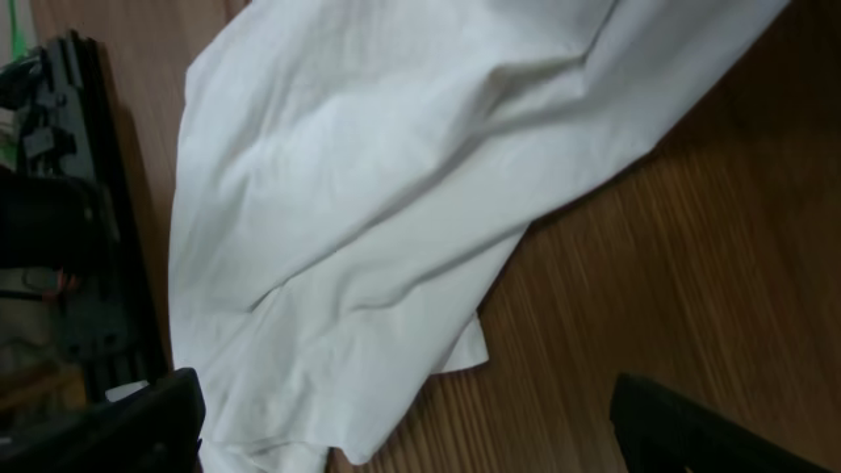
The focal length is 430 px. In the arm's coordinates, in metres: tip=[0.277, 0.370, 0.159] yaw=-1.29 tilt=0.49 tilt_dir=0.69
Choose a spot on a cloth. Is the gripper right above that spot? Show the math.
Cloth: at (398, 124)
Going straight down, the gripper lands at: (475, 299)
Gap right in the image ≈ -0.046 m
Gap up in the image ≈ 0.105 m
Image right, in the arm's axes = (cos(yaw), sin(yaw)) = (cos(-1.29), sin(-1.29)) = (0.277, -0.961)
Image up, in the arm's axes = (-sin(yaw), cos(yaw)) = (0.961, 0.277)
Move = gap right × image right + gap up × image up = -0.046 × (0.277, -0.961) + 0.105 × (0.961, 0.277) = (0.088, 0.073) m
New position = tip + move = (0.277, 0.370) + (0.088, 0.073) = (0.365, 0.443) m
Distance to move = √(0.088² + 0.073²) = 0.114 m
Lined up (within 0.02 m)? 0.114 ≥ 0.02, so no
